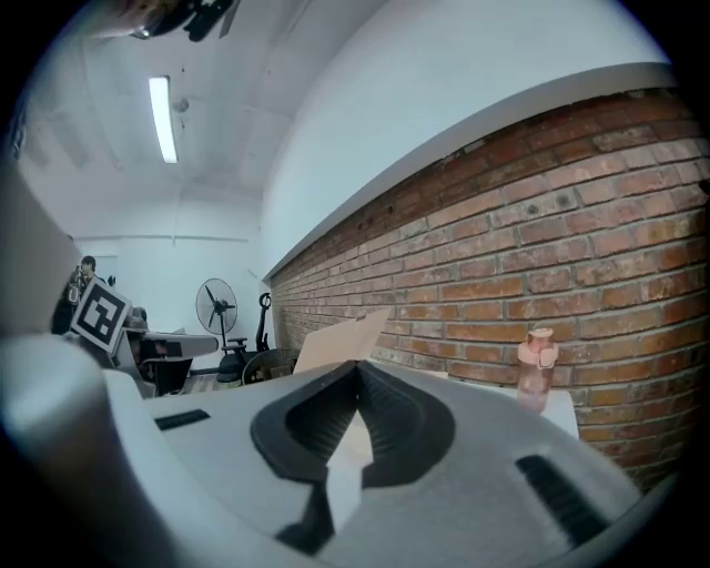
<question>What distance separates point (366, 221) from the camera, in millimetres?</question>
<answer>The photo places point (366, 221) at a depth of 746 millimetres.</answer>
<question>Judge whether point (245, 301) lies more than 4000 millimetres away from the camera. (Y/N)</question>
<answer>N</answer>
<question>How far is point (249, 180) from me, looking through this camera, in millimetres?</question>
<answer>The distance between the lens and point (249, 180) is 2326 millimetres.</answer>
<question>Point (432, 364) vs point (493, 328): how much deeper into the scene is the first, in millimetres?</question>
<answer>Behind point (493, 328), at a greater camera distance, sits point (432, 364), by 136 millimetres.</answer>
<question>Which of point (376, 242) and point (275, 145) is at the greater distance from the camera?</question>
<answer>Between point (376, 242) and point (275, 145), the one lying at greater depth is point (275, 145).</answer>
